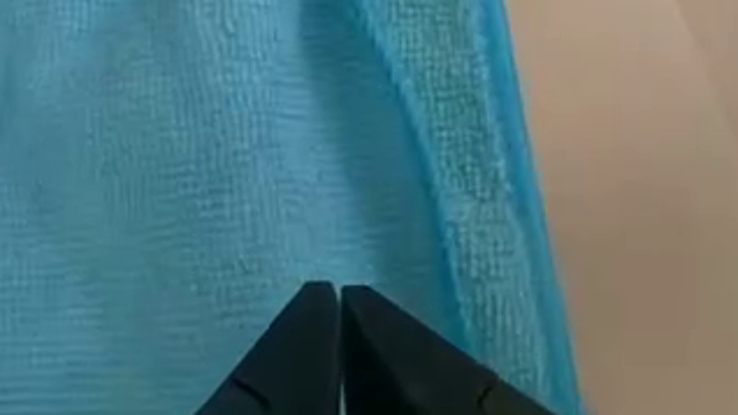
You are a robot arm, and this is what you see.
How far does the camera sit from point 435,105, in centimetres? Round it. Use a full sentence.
In camera coordinates, point 435,105 has a depth of 14 cm.
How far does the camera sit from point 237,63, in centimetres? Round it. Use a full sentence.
In camera coordinates, point 237,63 has a depth of 14 cm.
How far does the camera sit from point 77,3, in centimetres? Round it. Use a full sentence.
In camera coordinates, point 77,3 has a depth of 14 cm.
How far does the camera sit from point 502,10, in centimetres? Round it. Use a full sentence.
In camera coordinates, point 502,10 has a depth of 15 cm.
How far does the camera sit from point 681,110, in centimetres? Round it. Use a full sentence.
In camera coordinates, point 681,110 has a depth of 15 cm.
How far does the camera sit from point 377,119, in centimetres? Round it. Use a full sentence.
In camera coordinates, point 377,119 has a depth of 14 cm.
